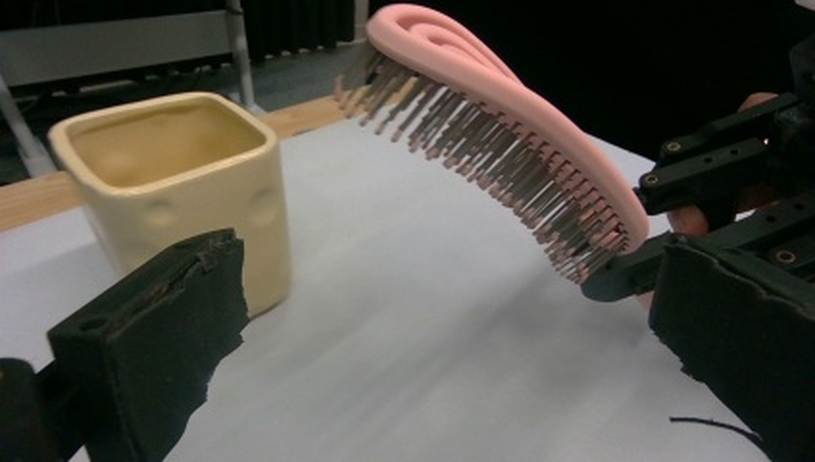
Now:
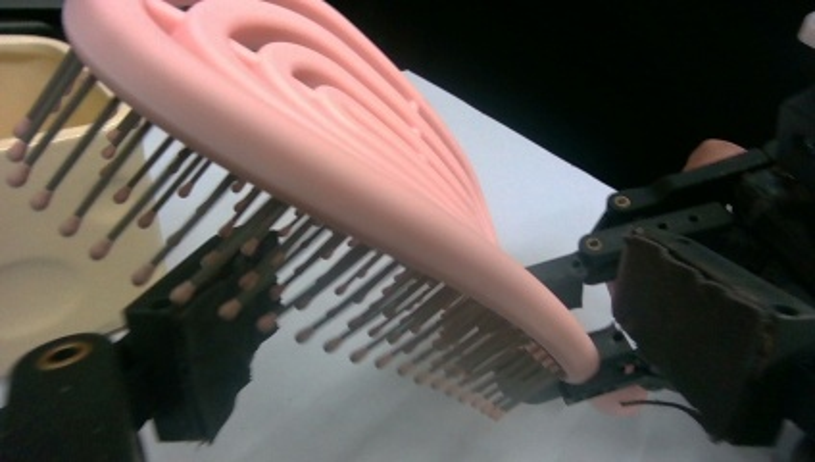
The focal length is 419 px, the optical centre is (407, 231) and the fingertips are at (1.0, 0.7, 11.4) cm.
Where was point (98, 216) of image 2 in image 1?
[256, 220]
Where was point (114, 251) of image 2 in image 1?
[265, 245]
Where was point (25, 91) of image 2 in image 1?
[189, 133]
